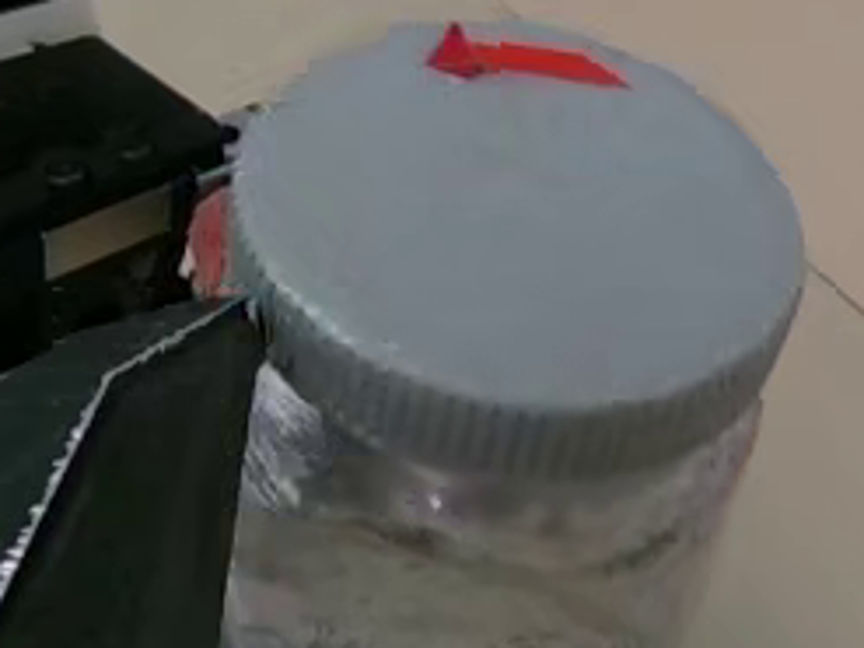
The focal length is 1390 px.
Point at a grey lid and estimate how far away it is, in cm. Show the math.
Location: (522, 274)
Edges: (232, 250), (802, 250)
Size in the image = 802 − 232 = 570 px
Actual size ≈ 4.6 cm
Distance = focal length × actual size ÷ size in the image = 1390 × 4.6 ÷ 570 = 11.2 cm
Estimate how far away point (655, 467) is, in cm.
10.5
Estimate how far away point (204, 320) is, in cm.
8.8
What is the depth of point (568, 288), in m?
0.107
